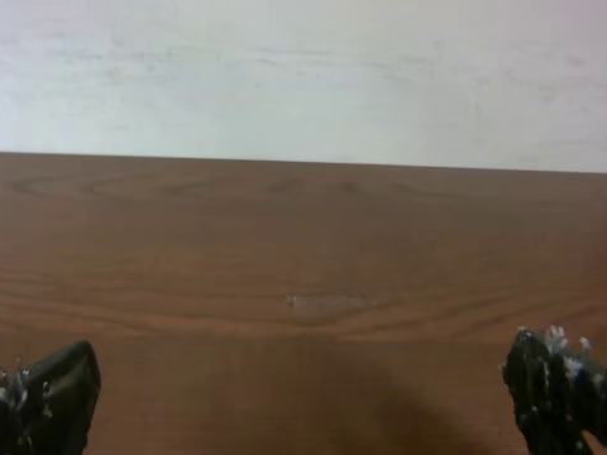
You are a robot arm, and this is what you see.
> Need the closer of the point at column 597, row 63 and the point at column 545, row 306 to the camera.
The point at column 545, row 306
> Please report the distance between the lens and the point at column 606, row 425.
0.066m
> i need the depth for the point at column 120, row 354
0.293m
